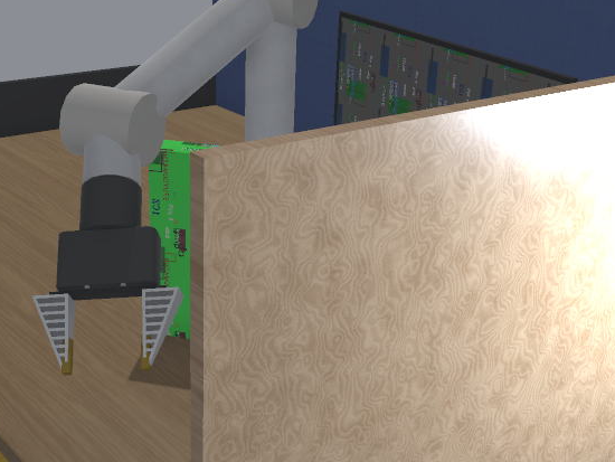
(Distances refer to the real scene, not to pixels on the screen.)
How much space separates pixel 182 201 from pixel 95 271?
574mm

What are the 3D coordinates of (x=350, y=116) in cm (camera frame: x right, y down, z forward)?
(7.3, -19.5, 180.5)

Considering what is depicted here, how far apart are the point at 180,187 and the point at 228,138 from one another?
1.134m

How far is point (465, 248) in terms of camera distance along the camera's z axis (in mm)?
1015

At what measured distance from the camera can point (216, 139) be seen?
2638mm

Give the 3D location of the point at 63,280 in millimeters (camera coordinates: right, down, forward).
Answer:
(-227, 46, 968)

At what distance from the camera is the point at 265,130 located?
116.6cm

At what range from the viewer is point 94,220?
3.217 feet

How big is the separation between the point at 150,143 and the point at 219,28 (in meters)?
0.141

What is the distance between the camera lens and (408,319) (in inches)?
39.20

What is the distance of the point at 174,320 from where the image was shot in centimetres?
161.2

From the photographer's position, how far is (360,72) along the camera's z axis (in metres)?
1.758

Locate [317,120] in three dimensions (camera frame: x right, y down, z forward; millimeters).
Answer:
(23, -273, 2601)

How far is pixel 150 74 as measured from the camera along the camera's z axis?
104.9 centimetres

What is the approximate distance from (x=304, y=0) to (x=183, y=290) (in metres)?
0.604

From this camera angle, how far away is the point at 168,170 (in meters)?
1.526
